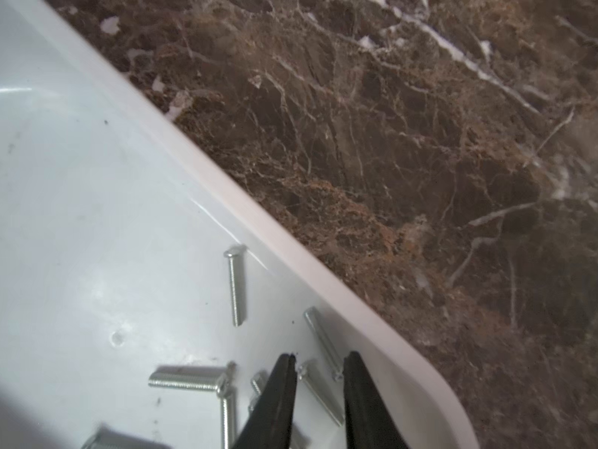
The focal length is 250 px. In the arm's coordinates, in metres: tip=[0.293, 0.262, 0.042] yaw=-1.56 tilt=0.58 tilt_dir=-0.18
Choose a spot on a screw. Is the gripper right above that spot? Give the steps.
Screw: at (305, 370)
Where the gripper would land: (310, 343)
Gap right in the picture ≈ -0.002 m
Gap up in the picture ≈ -0.011 m
Picture right, in the arm's axes = (cos(yaw), sin(yaw)) = (cos(-1.56), sin(-1.56)) = (0.011, -1.000)
Picture up, in the arm's axes = (-sin(yaw), cos(yaw)) = (1.000, 0.011)
Move = gap right * picture right + gap up * picture up = -0.002 * (0.011, -1.000) + (-0.011) * (1.000, 0.011) = (-0.011, 0.002) m
New position = tip + move = (0.293, 0.262) + (-0.011, 0.002) = (0.282, 0.264) m
Distance to move = sqrt((-0.011)^2 + 0.002^2) = 0.011 m
Lined up (within 0.02 m)? 0.011 < 0.02, so yes
